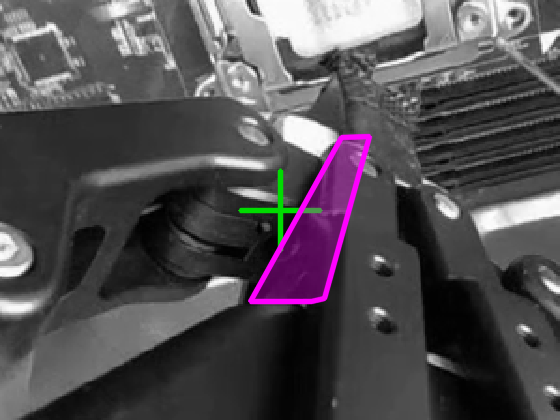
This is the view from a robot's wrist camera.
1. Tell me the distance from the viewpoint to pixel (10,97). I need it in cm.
23.7 cm
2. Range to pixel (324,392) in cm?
7.0 cm
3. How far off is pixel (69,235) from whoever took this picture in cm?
7.9 cm
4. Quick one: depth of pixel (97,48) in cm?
22.6 cm
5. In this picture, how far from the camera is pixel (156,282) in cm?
10.8 cm
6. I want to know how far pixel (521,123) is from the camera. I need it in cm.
23.1 cm
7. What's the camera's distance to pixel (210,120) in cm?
11.0 cm
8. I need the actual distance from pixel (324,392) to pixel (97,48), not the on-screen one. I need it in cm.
17.9 cm
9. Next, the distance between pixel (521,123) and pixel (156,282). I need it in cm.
15.8 cm
